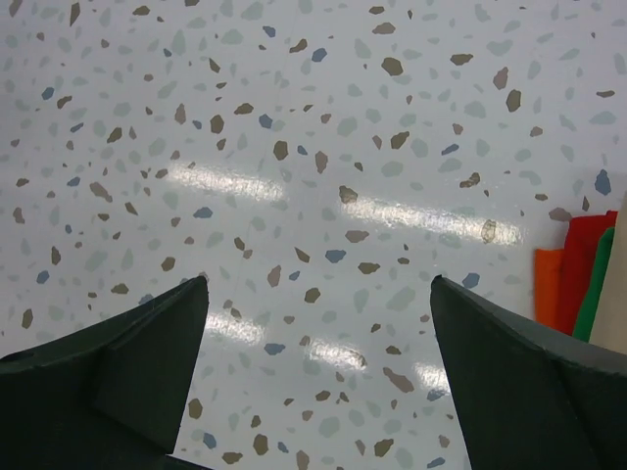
<question>If you want to line up with the off-white cloth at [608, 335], is it a left or a right move?</question>
<answer>right</answer>
